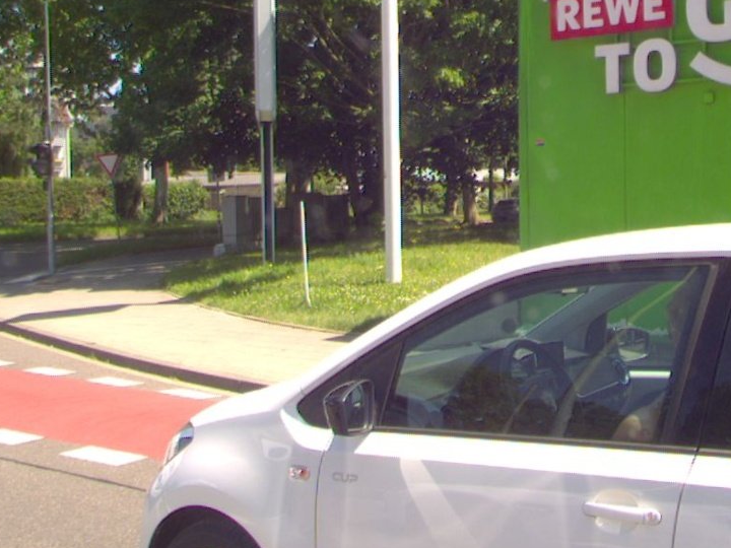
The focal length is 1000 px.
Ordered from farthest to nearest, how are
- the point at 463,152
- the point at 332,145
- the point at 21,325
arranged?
1. the point at 463,152
2. the point at 332,145
3. the point at 21,325

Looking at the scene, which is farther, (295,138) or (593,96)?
(295,138)

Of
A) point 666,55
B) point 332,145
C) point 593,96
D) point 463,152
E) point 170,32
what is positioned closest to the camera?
point 666,55

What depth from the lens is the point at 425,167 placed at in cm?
2765

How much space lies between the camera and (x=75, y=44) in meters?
44.1

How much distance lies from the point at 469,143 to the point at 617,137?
2111 cm

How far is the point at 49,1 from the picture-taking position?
51132 millimetres

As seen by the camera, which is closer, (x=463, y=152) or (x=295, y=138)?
(x=295, y=138)

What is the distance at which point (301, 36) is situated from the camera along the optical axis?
26098mm

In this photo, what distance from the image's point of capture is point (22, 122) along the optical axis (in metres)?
65.6

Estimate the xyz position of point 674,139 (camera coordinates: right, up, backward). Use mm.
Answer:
(2930, 1219, -9119)

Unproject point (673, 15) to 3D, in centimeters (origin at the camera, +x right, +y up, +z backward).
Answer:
(288, 231, -893)

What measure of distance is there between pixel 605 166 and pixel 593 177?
169mm

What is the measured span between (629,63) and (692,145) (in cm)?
99

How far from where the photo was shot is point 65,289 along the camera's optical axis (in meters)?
18.6

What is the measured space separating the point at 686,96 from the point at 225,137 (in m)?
19.5

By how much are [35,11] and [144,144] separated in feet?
102

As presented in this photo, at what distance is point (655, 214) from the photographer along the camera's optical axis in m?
9.29

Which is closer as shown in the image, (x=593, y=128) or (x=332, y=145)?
(x=593, y=128)

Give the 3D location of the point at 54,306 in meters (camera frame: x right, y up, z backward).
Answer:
(-4.49, -0.43, -15.19)

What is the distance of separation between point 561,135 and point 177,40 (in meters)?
13.8

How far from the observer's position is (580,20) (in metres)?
9.50

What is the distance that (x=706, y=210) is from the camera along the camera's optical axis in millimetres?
8993
